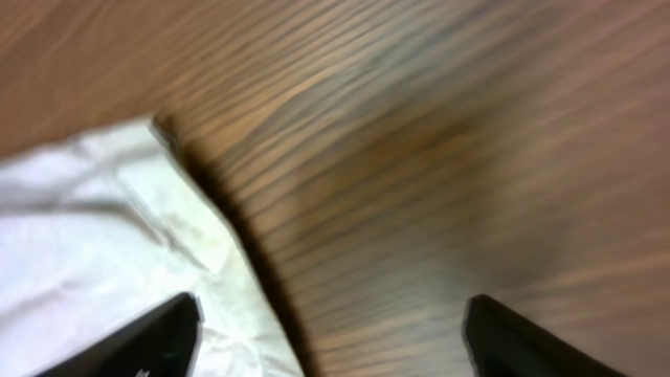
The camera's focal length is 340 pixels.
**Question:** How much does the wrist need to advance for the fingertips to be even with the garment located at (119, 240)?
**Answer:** 3.6 inches

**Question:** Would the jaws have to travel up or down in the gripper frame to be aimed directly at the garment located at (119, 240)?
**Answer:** Down

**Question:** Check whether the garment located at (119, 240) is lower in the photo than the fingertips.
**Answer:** No

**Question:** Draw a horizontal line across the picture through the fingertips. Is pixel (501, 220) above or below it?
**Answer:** Above

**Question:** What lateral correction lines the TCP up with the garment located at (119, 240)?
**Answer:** Left by 4.9 inches

